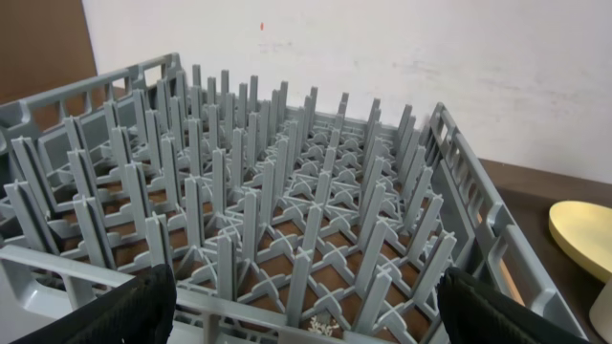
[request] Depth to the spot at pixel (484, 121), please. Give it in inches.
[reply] 22.2 in
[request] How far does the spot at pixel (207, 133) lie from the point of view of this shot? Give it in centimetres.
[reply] 50.3 cm
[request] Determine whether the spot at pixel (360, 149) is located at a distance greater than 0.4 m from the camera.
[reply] yes
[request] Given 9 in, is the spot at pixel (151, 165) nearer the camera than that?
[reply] no
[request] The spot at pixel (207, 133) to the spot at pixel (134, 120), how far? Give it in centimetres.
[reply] 10.8 cm
